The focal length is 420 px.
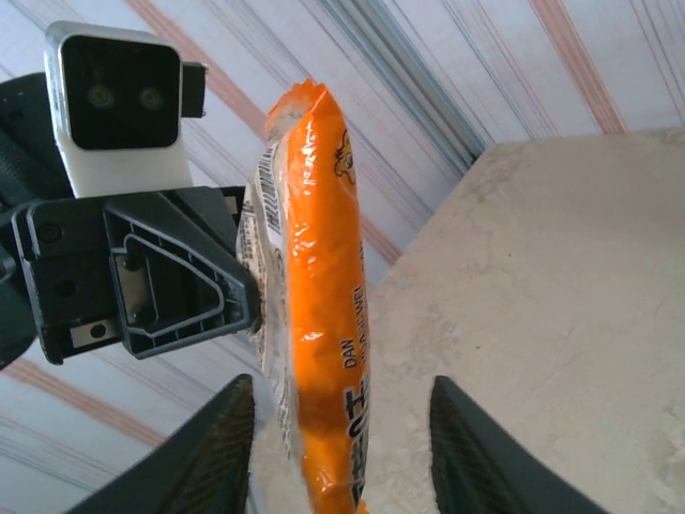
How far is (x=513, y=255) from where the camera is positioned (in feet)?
1.844

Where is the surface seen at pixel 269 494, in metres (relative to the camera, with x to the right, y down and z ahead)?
(-0.101, 0.341, 0.595)

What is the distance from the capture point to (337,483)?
101mm

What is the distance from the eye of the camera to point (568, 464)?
1.154 feet

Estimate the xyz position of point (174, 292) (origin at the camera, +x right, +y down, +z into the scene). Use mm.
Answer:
(-67, 16, 170)

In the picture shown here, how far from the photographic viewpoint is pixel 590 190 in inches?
21.19

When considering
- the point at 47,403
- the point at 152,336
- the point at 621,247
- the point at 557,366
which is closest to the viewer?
the point at 152,336

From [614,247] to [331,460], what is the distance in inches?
18.56

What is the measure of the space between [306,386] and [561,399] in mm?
375

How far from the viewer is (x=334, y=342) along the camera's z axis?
9.5cm

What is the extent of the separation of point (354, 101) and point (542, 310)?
475 mm

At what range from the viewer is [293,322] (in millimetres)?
98

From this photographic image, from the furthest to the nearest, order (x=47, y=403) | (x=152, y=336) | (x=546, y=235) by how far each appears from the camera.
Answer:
(x=47, y=403), (x=546, y=235), (x=152, y=336)

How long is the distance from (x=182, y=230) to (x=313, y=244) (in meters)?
0.073

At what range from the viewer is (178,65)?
0.545ft

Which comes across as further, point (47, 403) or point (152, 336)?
point (47, 403)

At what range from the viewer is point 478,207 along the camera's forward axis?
2.263 feet

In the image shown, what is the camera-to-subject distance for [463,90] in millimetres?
722

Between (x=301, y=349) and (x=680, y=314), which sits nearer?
(x=301, y=349)

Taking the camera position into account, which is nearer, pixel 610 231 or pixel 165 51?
pixel 165 51

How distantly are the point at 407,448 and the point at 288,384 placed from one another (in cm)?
42.8

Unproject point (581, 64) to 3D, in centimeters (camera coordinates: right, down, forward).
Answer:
(30.4, -23.8, 52.5)

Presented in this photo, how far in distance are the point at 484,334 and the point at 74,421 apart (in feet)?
2.102
